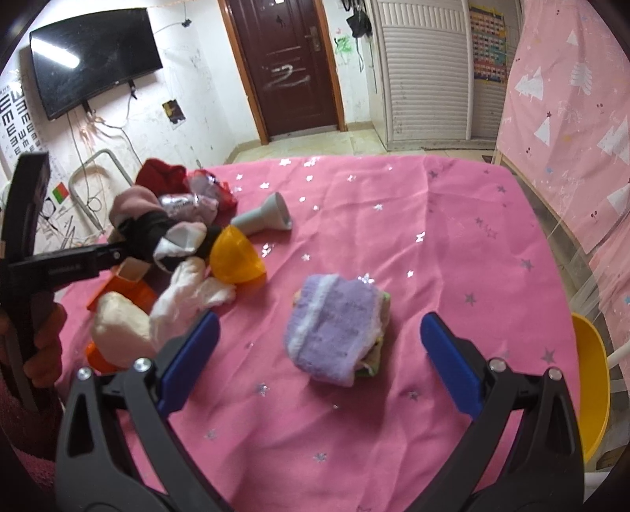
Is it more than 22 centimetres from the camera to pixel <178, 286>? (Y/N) N.
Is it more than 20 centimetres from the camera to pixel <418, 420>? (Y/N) N.
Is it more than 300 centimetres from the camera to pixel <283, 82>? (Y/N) N.
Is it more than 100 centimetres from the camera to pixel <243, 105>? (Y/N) Y.
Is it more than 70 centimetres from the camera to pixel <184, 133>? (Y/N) Y.
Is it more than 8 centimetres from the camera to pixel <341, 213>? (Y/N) Y.
